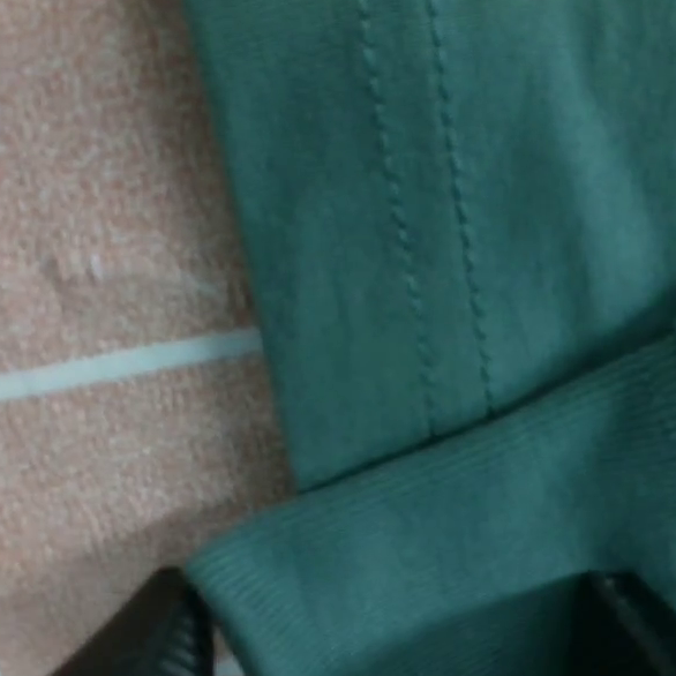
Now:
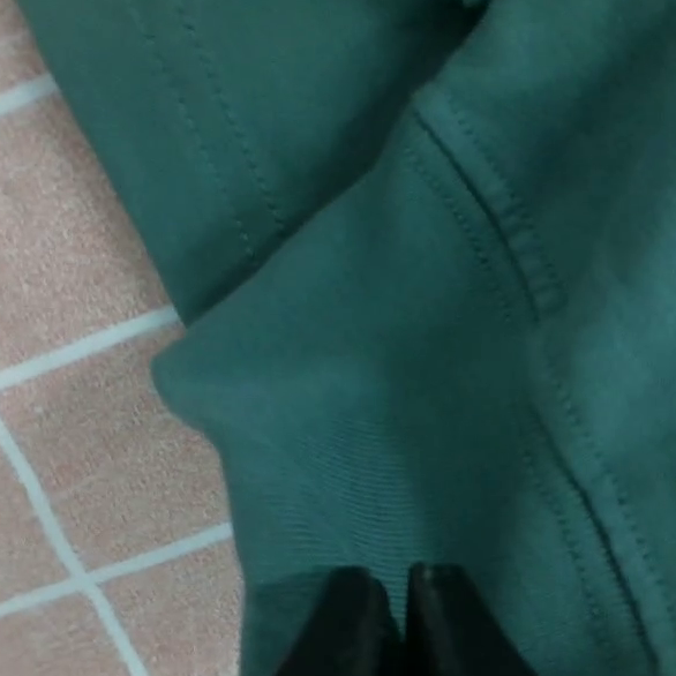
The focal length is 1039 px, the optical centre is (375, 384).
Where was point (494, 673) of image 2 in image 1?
on the gripper
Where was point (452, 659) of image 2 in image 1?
on the gripper
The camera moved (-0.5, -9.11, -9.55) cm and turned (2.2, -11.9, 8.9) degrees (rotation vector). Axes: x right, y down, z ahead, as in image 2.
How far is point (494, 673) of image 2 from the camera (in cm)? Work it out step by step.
Same point in image 1: it moves with the camera, so can't triangulate
Depth ≈ 9.0 cm
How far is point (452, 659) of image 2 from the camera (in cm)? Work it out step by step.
Same point in image 1: it moves with the camera, so can't triangulate
Depth ≈ 9.2 cm
